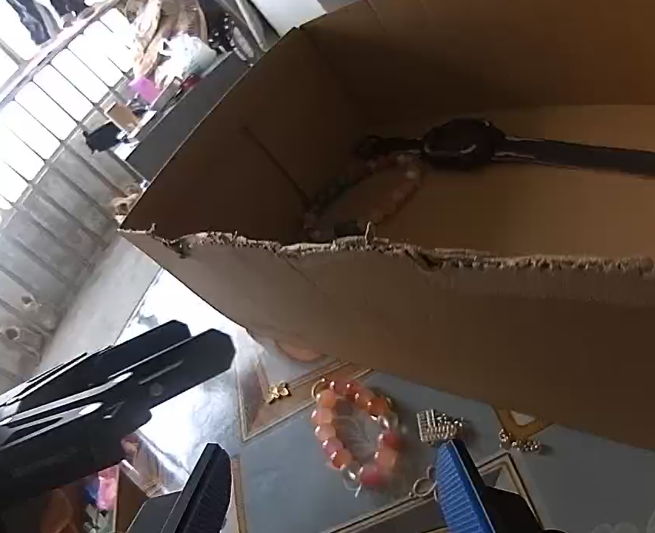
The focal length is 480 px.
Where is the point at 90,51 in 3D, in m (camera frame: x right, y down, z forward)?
(-1.348, -1.287, 2.292)

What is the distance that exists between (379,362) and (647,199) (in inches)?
6.28

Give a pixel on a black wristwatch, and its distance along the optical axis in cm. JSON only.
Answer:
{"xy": [516, 150], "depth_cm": 26.7}

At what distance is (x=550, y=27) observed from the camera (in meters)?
0.24

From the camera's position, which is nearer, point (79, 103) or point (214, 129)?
point (214, 129)

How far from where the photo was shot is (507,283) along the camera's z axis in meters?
0.10

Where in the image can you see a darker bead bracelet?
(362, 199)

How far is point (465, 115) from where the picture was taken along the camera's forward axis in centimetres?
33.3

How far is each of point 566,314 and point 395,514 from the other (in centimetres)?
12.8

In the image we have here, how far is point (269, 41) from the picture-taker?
75.19 inches

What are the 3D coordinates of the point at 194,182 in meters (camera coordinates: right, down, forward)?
(-0.085, -0.055, 0.294)

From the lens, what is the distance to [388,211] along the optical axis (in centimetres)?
30.4

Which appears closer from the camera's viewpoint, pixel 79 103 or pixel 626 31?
pixel 626 31

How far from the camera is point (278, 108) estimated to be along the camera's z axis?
33.5 cm

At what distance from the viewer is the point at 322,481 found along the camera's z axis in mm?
210

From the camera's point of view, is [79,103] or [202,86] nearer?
[202,86]

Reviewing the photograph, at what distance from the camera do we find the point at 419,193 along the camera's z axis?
0.989 feet

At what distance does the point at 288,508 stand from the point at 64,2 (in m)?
2.36
